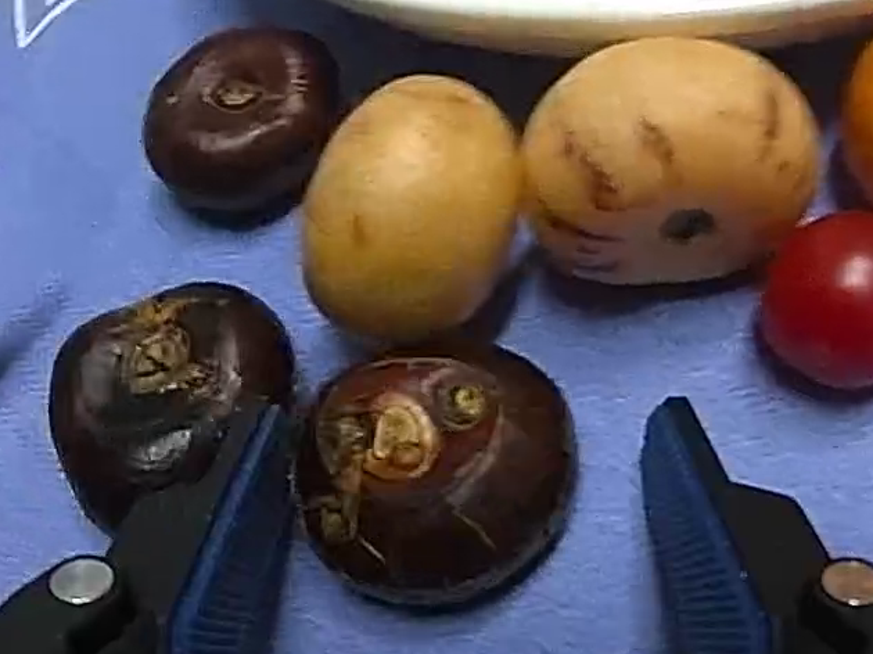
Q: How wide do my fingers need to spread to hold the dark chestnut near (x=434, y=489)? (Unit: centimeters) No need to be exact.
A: Around 4 cm across.
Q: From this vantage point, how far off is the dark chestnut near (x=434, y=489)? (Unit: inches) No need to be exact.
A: That's 4 in.
